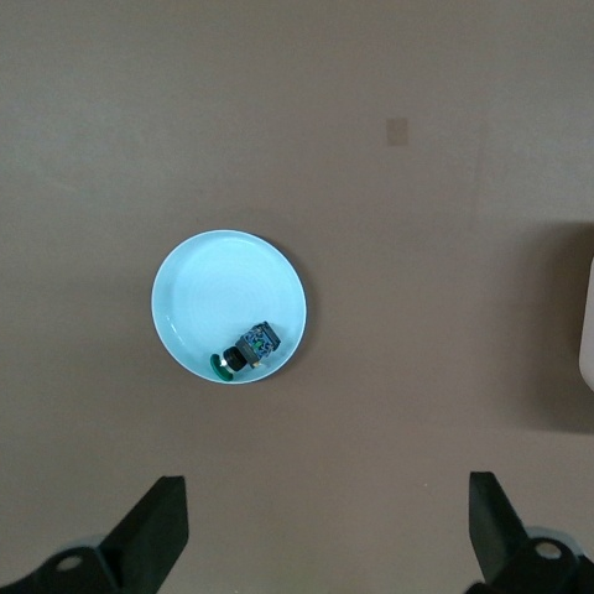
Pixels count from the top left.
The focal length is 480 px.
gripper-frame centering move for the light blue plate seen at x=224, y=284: left by 15.4 cm, up by 4.8 cm
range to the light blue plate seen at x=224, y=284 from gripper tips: 44.5 cm
